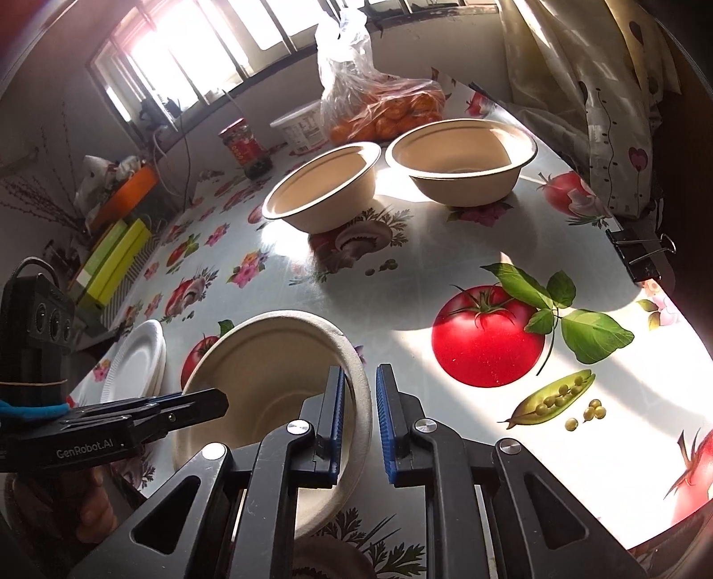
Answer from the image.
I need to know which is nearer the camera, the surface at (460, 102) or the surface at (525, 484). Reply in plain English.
The surface at (525, 484) is nearer the lens.
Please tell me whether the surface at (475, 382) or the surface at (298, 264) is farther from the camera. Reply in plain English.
The surface at (298, 264) is the more distant one.
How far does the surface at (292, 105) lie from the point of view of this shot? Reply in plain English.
That's 53.9 cm.
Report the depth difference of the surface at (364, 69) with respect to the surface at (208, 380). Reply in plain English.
15.7 cm, approximately.
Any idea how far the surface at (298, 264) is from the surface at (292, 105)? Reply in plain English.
Approximately 54.1 cm.
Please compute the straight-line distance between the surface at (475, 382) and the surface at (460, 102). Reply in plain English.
It comes to 47.1 cm.
